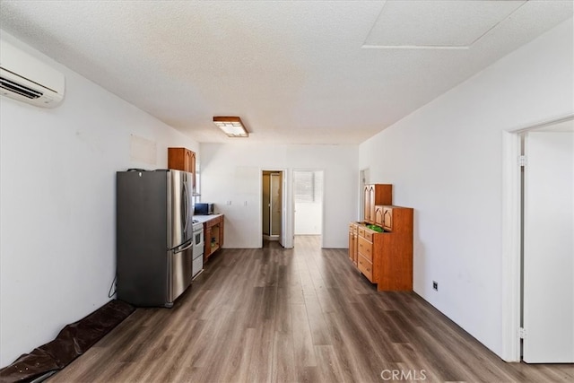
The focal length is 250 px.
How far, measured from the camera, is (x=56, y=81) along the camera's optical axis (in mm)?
2123

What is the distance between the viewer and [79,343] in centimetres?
230

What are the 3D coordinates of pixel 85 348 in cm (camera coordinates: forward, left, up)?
(229, 181, -141)

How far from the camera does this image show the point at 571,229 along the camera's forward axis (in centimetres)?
210

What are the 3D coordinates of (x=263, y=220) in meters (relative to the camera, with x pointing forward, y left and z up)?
(7.39, 0.69, -0.84)

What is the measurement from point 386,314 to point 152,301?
282 cm

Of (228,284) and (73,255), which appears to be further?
(228,284)

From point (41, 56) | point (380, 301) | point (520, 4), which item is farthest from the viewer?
point (380, 301)

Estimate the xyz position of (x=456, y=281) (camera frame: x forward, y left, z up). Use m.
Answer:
(2.74, -1.84, -0.97)

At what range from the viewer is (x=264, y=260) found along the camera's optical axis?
5250 mm

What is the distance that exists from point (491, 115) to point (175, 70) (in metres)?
2.95

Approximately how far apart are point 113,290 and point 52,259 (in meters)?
1.00

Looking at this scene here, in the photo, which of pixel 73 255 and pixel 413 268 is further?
pixel 413 268

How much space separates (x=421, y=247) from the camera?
345 centimetres

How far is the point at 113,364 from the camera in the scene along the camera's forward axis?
6.93 feet

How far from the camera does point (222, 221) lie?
240 inches

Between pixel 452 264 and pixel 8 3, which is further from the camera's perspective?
pixel 452 264

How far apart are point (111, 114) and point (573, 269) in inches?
190

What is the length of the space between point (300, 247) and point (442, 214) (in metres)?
4.01

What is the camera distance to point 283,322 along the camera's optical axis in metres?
2.79

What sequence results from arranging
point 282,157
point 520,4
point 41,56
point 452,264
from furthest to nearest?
point 282,157, point 452,264, point 41,56, point 520,4

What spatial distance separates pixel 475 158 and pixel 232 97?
107 inches

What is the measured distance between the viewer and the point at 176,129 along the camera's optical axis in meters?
4.82
